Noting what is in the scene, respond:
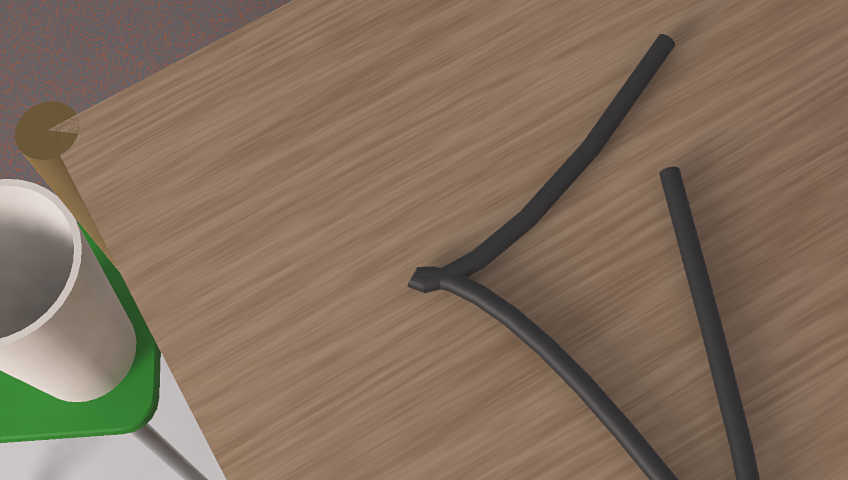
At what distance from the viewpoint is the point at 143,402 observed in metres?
0.590

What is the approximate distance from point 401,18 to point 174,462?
1.170 feet

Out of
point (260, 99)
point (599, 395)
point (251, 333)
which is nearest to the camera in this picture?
point (599, 395)

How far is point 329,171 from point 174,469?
35.6cm

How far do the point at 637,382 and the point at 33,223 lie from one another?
0.993 feet

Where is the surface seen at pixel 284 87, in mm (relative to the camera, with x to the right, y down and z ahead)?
(-41, -45, 384)

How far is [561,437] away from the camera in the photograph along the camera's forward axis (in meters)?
0.335

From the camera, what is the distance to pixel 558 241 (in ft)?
1.170

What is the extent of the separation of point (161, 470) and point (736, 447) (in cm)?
55.9

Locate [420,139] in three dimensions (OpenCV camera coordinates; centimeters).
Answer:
(-0.1, -2.9, 37.3)

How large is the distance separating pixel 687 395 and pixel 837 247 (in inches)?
2.31

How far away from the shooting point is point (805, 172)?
1.175 feet

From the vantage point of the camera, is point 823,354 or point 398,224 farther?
point 398,224

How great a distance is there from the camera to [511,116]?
0.373 meters

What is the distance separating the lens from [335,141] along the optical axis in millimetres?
375

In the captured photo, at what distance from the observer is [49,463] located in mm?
827

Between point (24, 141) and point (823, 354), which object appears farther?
point (24, 141)

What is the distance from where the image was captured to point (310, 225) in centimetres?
36.5

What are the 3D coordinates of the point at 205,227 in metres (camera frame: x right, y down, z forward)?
(-0.062, -0.004, 0.368)

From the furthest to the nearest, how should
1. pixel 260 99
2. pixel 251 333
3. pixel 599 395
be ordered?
pixel 260 99, pixel 251 333, pixel 599 395

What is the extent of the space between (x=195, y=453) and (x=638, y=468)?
0.535m

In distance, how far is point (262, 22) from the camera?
39.4 cm

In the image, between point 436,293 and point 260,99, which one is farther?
point 260,99
